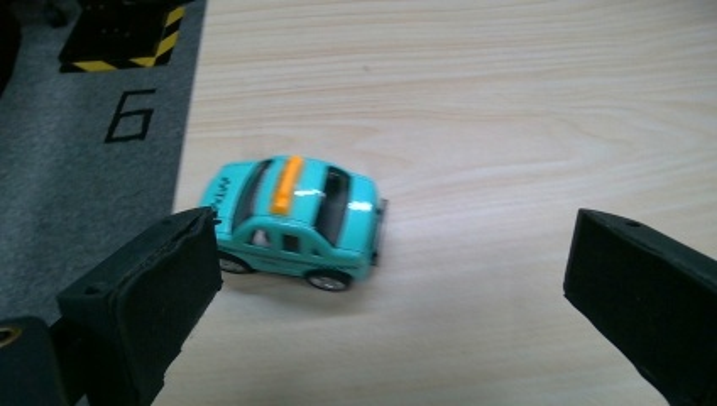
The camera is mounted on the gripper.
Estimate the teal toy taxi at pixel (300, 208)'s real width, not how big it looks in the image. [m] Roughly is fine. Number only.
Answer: 0.04
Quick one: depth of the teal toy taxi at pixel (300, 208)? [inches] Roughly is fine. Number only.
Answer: 4
